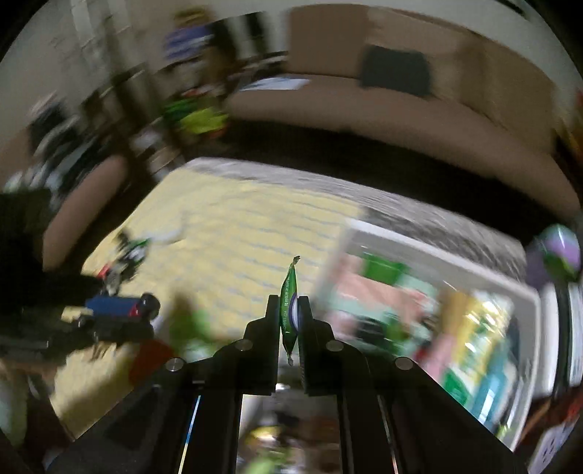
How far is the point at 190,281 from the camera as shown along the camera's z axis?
1.082 ft

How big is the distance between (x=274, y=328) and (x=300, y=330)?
0.44 inches

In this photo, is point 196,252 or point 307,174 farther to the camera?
point 307,174

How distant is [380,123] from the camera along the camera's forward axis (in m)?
0.71

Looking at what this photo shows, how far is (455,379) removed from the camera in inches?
5.89

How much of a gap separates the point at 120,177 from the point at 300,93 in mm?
877

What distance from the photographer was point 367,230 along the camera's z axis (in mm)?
245

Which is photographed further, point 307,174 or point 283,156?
point 283,156

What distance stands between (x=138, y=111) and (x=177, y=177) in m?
1.21

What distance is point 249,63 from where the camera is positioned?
3.072 ft

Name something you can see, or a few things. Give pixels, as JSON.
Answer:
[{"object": "thin green sachet", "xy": [288, 292]}]

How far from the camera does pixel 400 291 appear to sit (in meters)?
0.25

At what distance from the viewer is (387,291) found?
248mm

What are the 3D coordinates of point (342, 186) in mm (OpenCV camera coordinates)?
(103, -103, 441)

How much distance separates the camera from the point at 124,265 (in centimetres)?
36.1

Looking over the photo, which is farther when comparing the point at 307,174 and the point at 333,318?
the point at 307,174

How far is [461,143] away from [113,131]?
4.512 ft

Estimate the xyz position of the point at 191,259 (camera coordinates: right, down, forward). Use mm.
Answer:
(-172, 38, 360)
